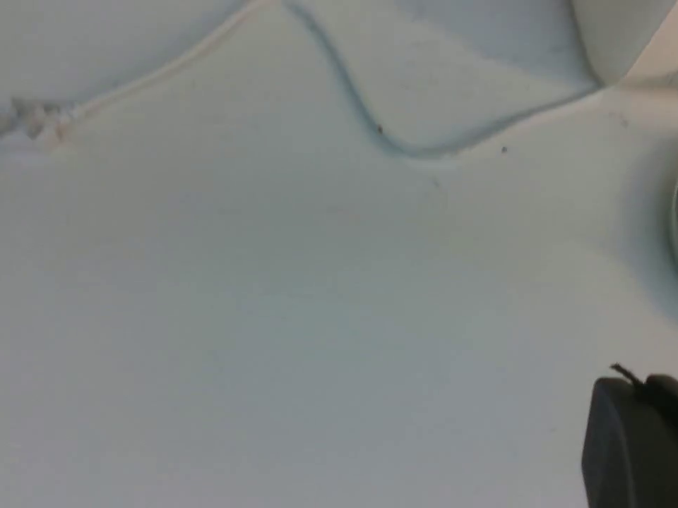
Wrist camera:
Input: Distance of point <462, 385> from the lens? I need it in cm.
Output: About 37.1 centimeters
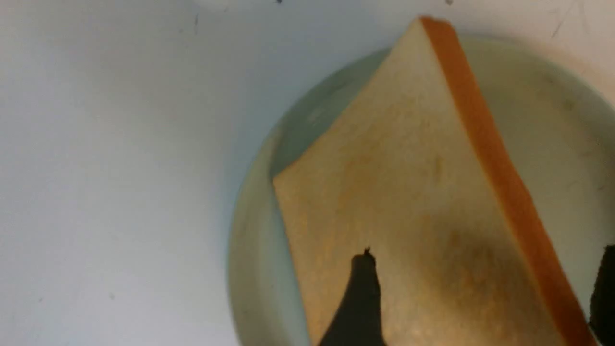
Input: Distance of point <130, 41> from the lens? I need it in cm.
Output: About 32.8 centimeters
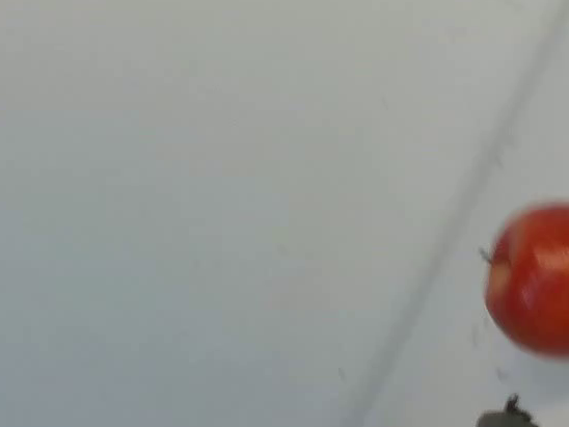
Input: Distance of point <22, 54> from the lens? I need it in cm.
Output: About 64.8 centimeters
